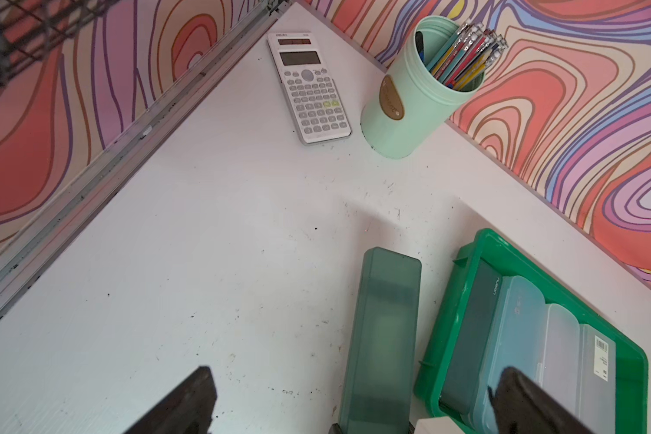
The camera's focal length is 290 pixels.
On screen, must the calculator move down or up to reach the green storage box seen at column 490, row 247?
down
From the calculator, is the gripper toward the right or left edge of the image?
right
Would moving the gripper ahead by 23 centimeters carry its fingertips past the green storage box seen at column 490, row 247? Write 1 for yes and 0 for no.
0
Would 20 centimeters of travel straight ahead put the fingertips further forward than the calculator? Write 1 for yes and 0 for no.
0
The green storage box seen at column 490, row 247: which way does the calculator have to move to get there, right or left?
right
